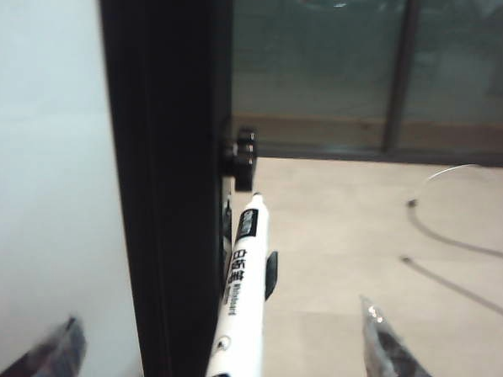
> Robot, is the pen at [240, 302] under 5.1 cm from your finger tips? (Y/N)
Y
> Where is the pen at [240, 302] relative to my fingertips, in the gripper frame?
right by 0.3 cm, down by 2.2 cm and forward by 2.5 cm
